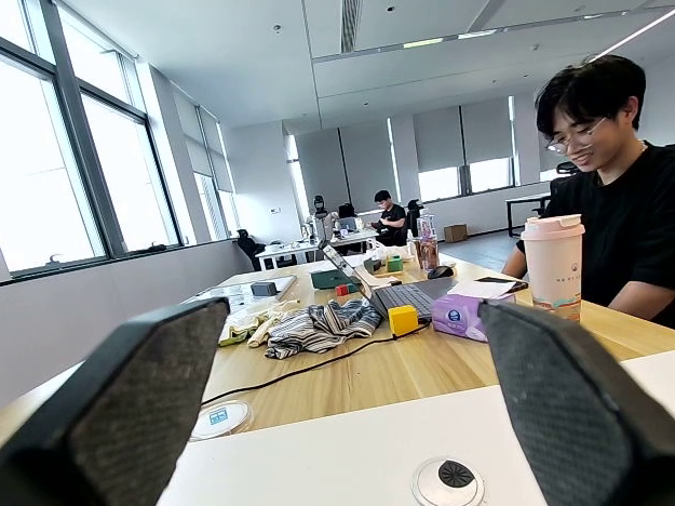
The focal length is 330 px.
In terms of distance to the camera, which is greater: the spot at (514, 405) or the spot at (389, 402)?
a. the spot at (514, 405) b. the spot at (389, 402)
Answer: b
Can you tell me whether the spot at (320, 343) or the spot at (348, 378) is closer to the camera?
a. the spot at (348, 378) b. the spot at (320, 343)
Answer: a
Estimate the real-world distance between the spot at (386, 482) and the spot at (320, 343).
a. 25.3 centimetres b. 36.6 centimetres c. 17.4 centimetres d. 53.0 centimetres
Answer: b
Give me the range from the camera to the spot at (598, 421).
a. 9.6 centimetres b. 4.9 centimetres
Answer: b
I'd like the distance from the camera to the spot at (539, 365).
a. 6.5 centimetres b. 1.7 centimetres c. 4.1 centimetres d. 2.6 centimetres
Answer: a
